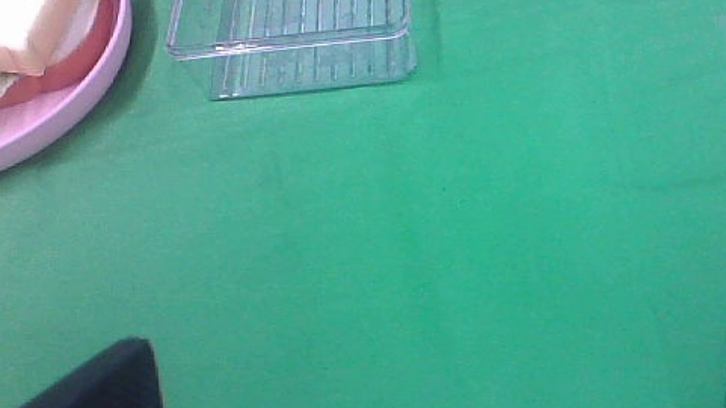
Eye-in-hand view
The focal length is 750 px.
Q1. By how much, and which way, is the plate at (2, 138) off to the side of the gripper (cm)?
A1. Left: 23.5 cm.

